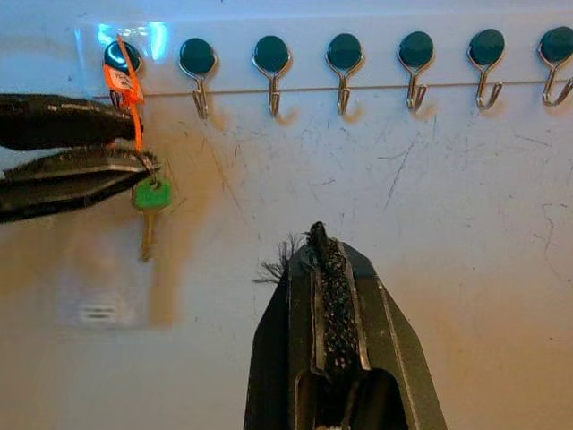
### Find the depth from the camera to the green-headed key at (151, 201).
201 mm

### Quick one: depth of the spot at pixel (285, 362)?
70 mm

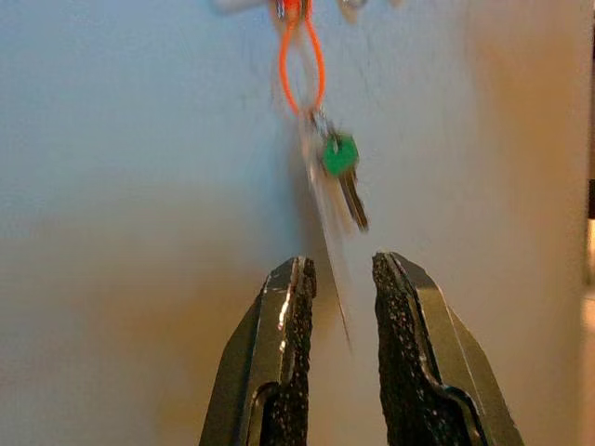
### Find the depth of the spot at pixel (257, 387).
66 mm

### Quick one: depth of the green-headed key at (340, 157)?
170 mm

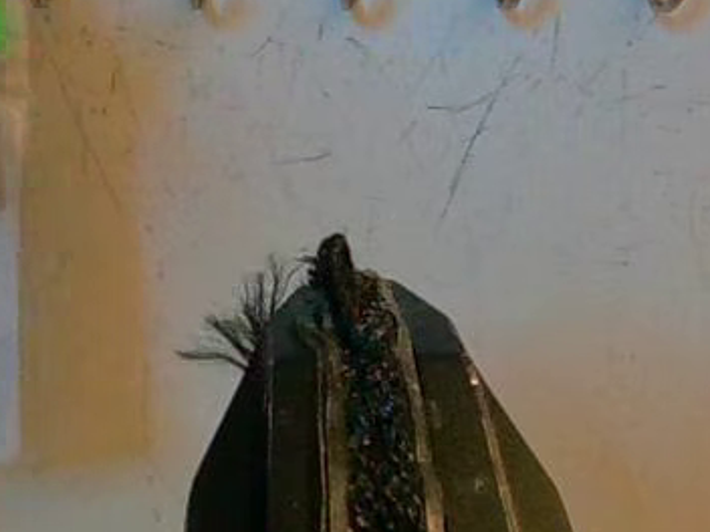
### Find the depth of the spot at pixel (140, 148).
210 mm

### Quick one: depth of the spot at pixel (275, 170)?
219 mm

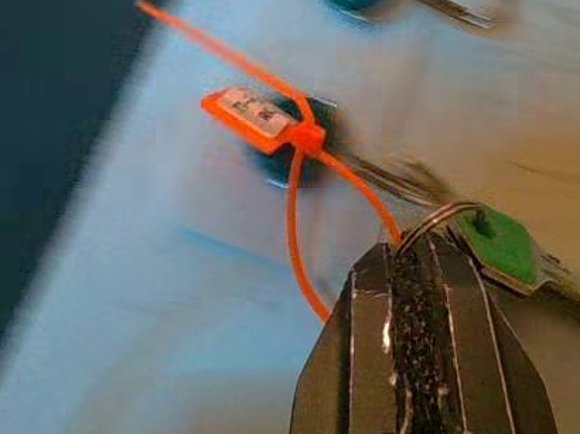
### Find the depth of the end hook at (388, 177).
127 mm

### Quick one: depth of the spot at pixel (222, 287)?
121 mm

